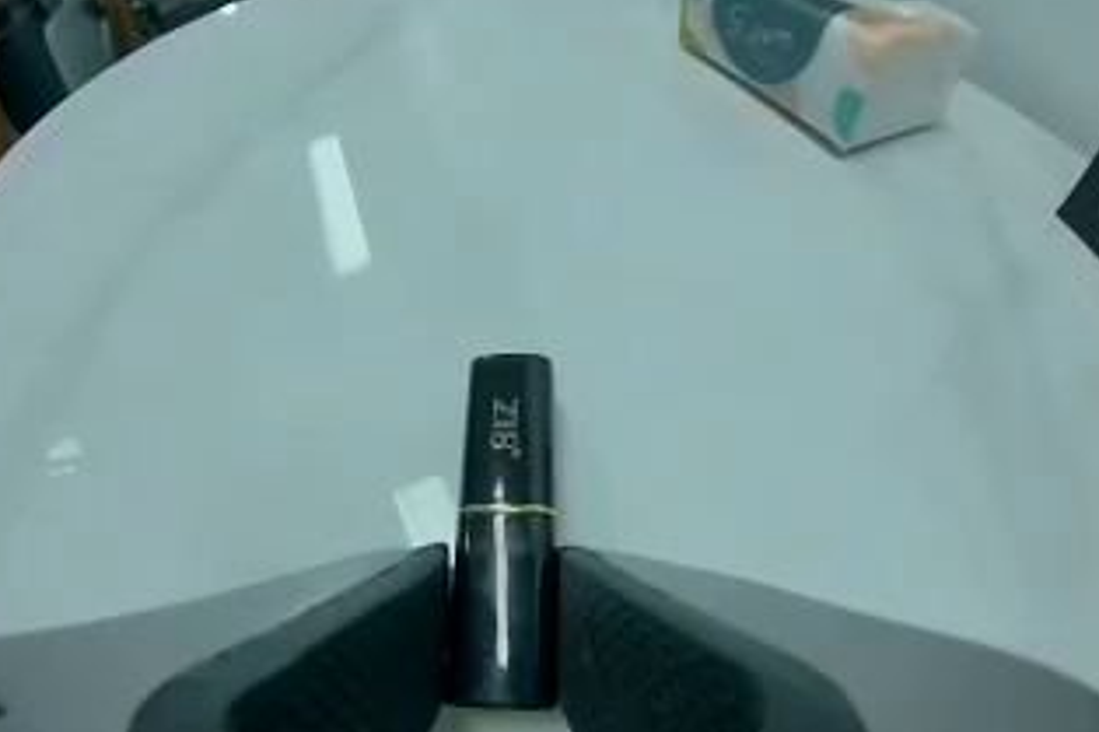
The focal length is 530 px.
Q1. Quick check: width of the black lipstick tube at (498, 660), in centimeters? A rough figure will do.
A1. roughly 2 cm

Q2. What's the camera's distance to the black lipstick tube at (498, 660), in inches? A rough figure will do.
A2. Its depth is about 3 in.

